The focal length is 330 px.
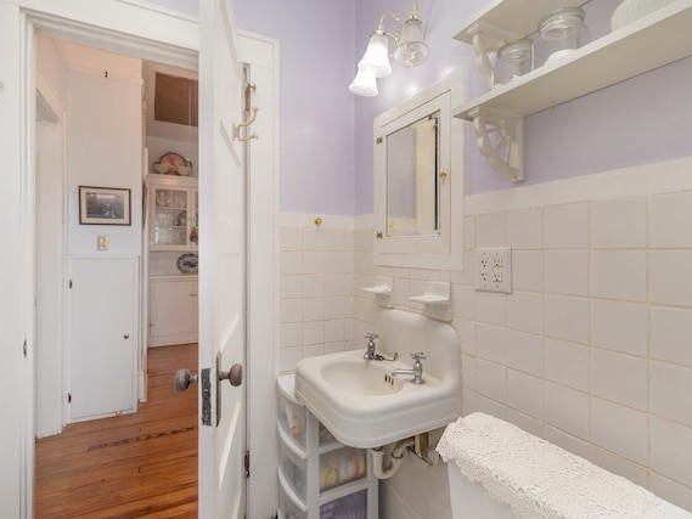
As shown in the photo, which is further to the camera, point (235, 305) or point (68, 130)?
point (68, 130)

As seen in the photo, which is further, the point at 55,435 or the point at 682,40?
the point at 55,435

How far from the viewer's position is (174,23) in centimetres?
125

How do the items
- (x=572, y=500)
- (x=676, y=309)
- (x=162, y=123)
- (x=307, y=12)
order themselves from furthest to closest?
1. (x=162, y=123)
2. (x=307, y=12)
3. (x=676, y=309)
4. (x=572, y=500)

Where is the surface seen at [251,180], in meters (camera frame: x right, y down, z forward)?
(-0.41, -0.34, 1.42)

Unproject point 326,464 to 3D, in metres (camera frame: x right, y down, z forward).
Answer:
(-0.08, 0.78, 1.26)

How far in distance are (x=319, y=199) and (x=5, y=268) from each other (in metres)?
1.17

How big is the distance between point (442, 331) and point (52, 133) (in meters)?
2.71

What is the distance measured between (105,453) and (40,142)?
2016 mm

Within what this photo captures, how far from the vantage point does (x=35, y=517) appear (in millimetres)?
1465

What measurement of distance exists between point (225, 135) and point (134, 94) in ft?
7.37

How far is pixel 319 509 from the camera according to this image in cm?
119

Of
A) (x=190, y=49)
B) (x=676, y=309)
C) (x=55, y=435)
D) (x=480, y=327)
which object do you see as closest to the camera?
(x=676, y=309)

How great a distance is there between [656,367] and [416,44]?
3.46 feet

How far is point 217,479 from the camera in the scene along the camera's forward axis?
0.77 meters

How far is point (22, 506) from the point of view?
1.09 metres

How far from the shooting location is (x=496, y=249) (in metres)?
0.96

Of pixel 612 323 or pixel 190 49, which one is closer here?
pixel 612 323

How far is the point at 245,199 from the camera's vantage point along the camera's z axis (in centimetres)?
144

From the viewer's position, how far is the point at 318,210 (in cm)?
158

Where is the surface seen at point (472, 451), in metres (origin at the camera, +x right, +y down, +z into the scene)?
(0.24, 0.36, 0.64)

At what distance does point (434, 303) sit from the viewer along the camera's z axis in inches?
43.9
